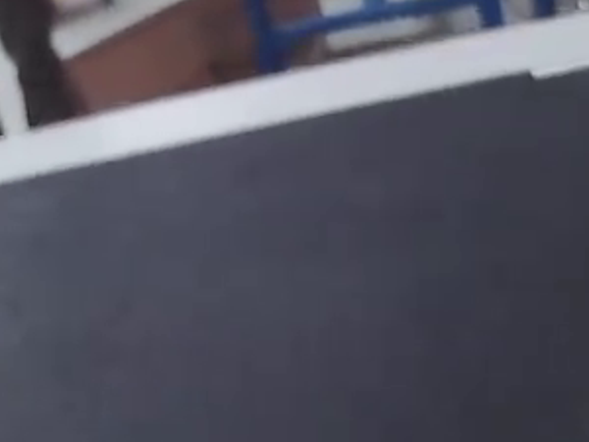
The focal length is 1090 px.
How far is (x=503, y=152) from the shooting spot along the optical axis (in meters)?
0.822

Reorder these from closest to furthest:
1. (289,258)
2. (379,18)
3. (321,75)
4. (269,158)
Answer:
(289,258) → (269,158) → (321,75) → (379,18)

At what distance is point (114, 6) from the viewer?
4.534m

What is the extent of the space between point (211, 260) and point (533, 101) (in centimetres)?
32.1

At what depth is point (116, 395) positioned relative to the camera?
63.0cm

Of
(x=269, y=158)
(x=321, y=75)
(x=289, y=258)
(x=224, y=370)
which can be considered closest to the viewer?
(x=224, y=370)

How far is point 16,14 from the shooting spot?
2.669m

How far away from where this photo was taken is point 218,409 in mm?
598

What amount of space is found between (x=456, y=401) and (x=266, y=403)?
0.107 meters

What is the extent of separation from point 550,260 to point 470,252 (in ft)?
0.190

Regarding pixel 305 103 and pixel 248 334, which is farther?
pixel 305 103

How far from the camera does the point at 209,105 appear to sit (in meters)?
1.075

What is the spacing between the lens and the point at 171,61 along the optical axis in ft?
10.392

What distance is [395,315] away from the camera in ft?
2.122

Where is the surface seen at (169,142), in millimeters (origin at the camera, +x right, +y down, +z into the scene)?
(-116, -73, 1007)

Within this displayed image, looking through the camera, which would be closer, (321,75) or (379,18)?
(321,75)

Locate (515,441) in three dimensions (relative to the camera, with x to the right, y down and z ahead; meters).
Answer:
(0.109, 0.109, 0.515)

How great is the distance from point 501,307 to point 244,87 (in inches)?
21.31

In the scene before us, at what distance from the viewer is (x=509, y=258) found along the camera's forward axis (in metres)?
0.674

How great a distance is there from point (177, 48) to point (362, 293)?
258.6 centimetres

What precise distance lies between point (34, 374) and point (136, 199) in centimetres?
25.6

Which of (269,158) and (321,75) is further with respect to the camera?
(321,75)

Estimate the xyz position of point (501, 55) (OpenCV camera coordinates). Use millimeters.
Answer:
(200, -158, 1018)
